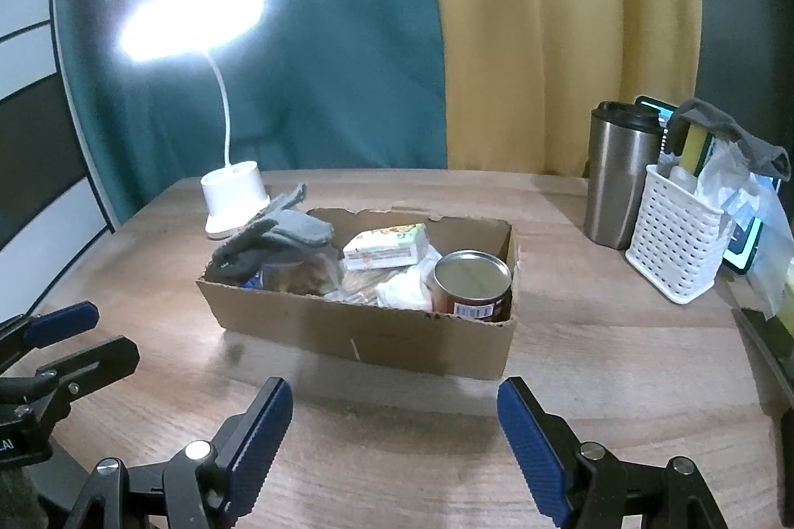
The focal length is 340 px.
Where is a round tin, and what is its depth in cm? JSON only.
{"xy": [469, 282], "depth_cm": 23.1}
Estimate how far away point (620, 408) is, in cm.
20.7
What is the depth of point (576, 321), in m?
0.279
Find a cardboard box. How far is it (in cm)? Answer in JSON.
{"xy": [391, 338], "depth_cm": 23.1}
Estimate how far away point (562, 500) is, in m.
0.061
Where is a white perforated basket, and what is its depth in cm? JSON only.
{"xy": [679, 242], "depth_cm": 24.8}
